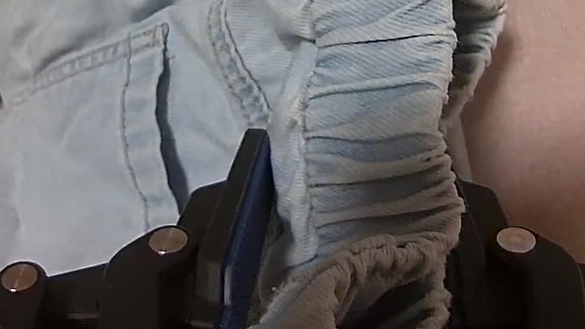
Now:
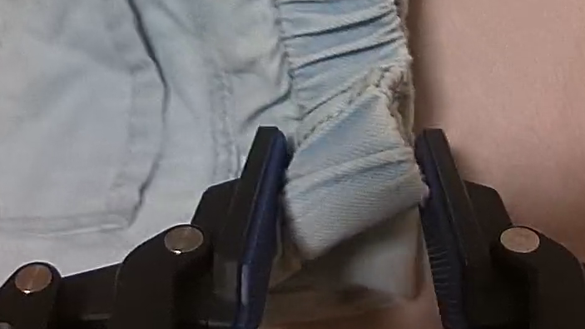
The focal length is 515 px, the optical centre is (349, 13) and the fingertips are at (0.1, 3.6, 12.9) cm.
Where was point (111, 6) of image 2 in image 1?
[135, 119]
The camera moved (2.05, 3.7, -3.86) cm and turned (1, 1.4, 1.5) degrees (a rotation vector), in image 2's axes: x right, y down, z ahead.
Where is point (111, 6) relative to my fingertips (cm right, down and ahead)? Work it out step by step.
In image 1: (135, 119)
Lens distortion: noticeable, but triangulation still works here
With the camera's turn undone = (135, 119) rotated by (-1, -1.4, -1.5) degrees = (122, 135)
Disparity in y = 135 - 6 = 129 px
Pixels from centre = 135 - 13 = 122 px
Depth = (focal length × move down - pixels from centre × move ahead) / disparity = (515 × 3.7 - 122 × (-3.86)) / 129 = (1905.5 - (-470.92)) / 129 = 2376.42 / 129 = 18.4 cm
Right of the camera ≈ -9.2 cm
Down from the camera ≈ -0.3 cm
Offset = (right, down, depth) - fingertips = (-9.2, -0.3, 18.4) - (0.1, 3.6, 12.9) = (-9.3, -3.9, 5.5) cm
Between the fingers? no
